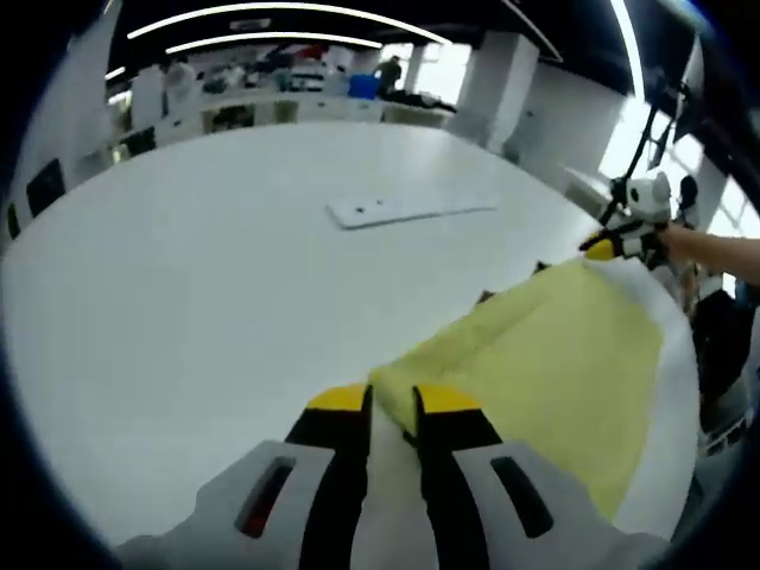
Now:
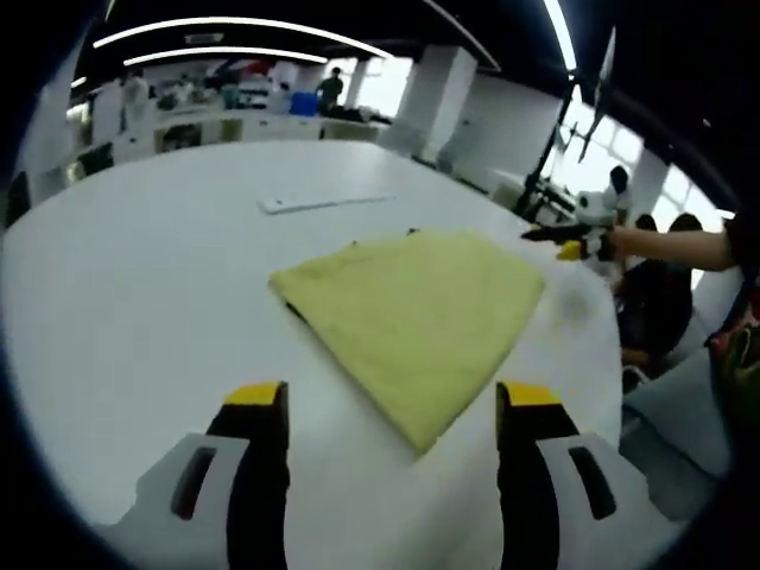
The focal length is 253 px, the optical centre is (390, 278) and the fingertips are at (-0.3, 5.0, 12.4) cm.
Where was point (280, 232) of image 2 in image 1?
[358, 247]
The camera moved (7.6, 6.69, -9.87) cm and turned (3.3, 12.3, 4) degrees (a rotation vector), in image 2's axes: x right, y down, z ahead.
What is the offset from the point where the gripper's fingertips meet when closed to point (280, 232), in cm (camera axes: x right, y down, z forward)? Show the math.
Same point in image 1: (358, 247)
Lens distortion: too large to triangulate
Depth by eye ≈ 31.2 cm
Right of the camera ≈ -14.7 cm
Down from the camera ≈ -6.3 cm
From the fingertips = (right, down, depth) − fingertips = (-14.7, -6.3, 31.2) − (-0.3, 5.0, 12.4) = (-14.4, -11.3, 18.8) cm
Between the fingers? no
